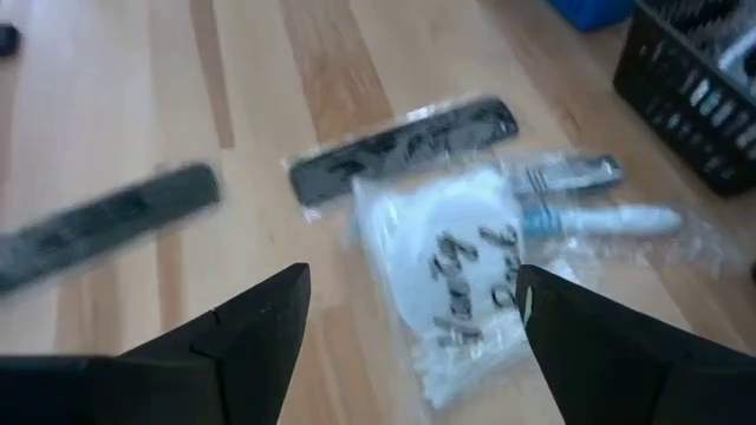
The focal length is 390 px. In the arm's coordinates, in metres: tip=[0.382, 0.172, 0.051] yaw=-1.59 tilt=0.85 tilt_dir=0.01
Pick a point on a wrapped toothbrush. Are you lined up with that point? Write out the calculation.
Wrapped toothbrush: at (597, 218)
Spot straight below the gripper: (409, 308)
Gap right in the picture ≈ 0.089 m
Gap up in the picture ≈ 0.048 m
Picture right, in the arm's axes = (cos(yaw), sin(yaw)) = (cos(-1.59), sin(-1.59)) = (-0.019, -1.000)
Picture up, in the arm's axes = (-sin(yaw), cos(yaw)) = (1.000, -0.019)
Move = gap right * picture right + gap up * picture up = 0.089 * (-0.019, -1.000) + 0.048 * (1.000, -0.019) = (0.046, -0.090) m
Target = tip + move = (0.382, 0.172) + (0.046, -0.090) = (0.428, 0.082) m
Distance to move = sqrt(0.046^2 + (-0.090)^2) = 0.101 m
Lined up (within 0.02 m)? 0.101 >= 0.02, so no
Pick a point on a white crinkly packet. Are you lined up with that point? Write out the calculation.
White crinkly packet: at (462, 274)
Spot straight below the gripper: (409, 308)
Gap right in the picture ≈ 0.020 m
Gap up in the picture ≈ 0.013 m
Picture right, in the arm's axes = (cos(yaw), sin(yaw)) = (cos(-1.59), sin(-1.59)) = (-0.019, -1.000)
Picture up, in the arm's axes = (-sin(yaw), cos(yaw)) = (1.000, -0.019)
Move = gap right * picture right + gap up * picture up = 0.020 * (-0.019, -1.000) + 0.013 * (1.000, -0.019) = (0.013, -0.020) m
Target = tip + move = (0.382, 0.172) + (0.013, -0.020) = (0.395, 0.152) m
Distance to move = sqrt(0.013^2 + (-0.020)^2) = 0.024 m
Lined up (within 0.02 m)? 0.024 >= 0.02, so no
